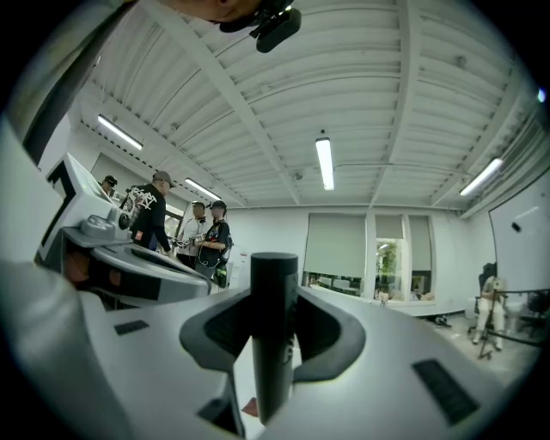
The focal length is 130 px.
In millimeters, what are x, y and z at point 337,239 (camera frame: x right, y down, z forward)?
(1594, 441, 3161)

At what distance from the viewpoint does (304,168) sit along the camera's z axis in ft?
7.44

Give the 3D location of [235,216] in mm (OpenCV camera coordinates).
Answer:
(-1451, -194, 4612)

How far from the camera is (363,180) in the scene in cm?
236.2

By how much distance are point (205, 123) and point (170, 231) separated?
4.08 m

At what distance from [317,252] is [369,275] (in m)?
1.39

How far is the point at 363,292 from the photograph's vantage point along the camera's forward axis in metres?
2.43

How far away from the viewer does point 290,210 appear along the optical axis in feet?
12.69

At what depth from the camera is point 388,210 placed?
2.69 meters

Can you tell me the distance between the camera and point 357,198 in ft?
9.58

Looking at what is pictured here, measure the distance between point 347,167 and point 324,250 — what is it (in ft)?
6.79

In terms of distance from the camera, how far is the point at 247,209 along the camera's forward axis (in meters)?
4.53

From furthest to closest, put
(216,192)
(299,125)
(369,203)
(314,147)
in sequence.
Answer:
(216,192)
(369,203)
(314,147)
(299,125)

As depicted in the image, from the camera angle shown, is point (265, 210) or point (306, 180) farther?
point (265, 210)

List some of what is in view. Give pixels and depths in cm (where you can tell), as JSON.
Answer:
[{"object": "strip light", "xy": [325, 163], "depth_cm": 174.4}, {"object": "ribbed ceiling", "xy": [388, 103]}]

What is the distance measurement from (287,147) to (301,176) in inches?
21.49

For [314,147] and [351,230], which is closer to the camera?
[314,147]

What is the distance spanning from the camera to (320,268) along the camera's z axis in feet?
10.24
